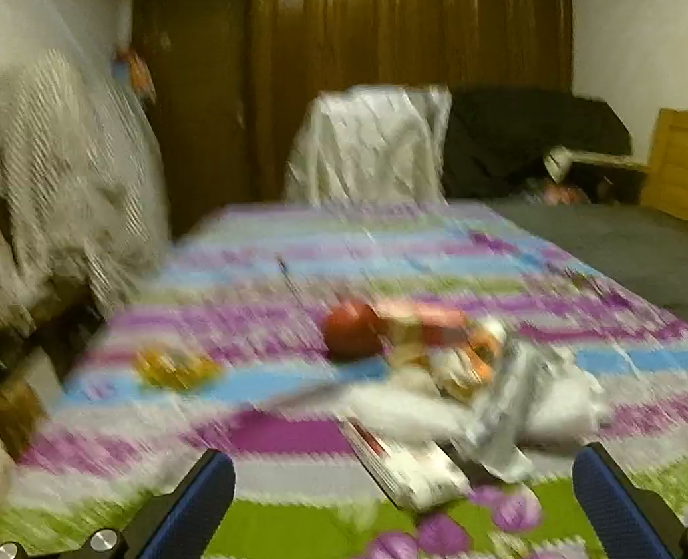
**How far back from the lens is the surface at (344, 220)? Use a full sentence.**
The surface at (344, 220) has a depth from the camera of 1205 millimetres.

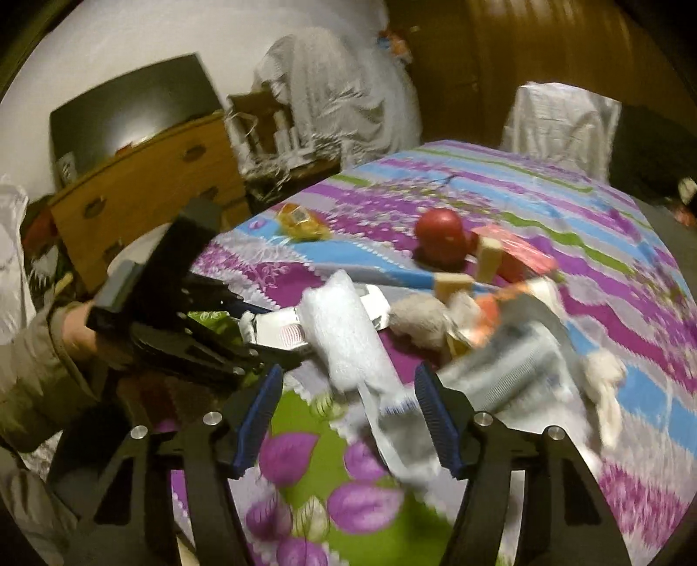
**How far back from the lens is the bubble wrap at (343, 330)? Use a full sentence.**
The bubble wrap at (343, 330) has a depth from the camera of 214 millimetres.

